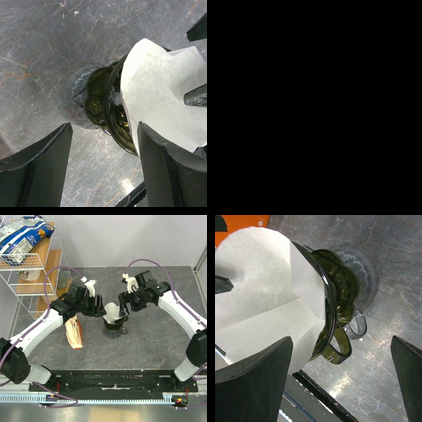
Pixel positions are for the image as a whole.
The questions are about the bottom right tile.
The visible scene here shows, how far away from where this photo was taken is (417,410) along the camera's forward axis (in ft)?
0.306

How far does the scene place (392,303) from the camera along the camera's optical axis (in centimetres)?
27.8

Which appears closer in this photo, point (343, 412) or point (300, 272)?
point (300, 272)

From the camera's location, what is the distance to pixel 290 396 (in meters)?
0.450

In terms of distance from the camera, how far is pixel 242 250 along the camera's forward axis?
13.0 centimetres

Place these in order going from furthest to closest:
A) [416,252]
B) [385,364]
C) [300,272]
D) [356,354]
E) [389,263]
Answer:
1. [356,354]
2. [385,364]
3. [389,263]
4. [416,252]
5. [300,272]

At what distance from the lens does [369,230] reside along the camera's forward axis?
264 millimetres

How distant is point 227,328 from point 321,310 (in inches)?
3.50

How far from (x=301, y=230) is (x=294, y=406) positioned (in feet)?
1.243

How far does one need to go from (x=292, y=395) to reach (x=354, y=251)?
34.7 centimetres

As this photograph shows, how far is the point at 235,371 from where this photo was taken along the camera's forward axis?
0.087 metres

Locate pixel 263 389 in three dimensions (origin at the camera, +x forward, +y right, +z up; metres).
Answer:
(0.101, -0.028, -0.037)

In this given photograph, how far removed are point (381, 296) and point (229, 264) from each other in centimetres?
21.6

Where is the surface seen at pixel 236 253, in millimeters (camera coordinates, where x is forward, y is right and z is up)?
(132, -54, 44)

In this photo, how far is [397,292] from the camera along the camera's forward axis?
0.882 ft

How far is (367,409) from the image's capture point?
0.359 m
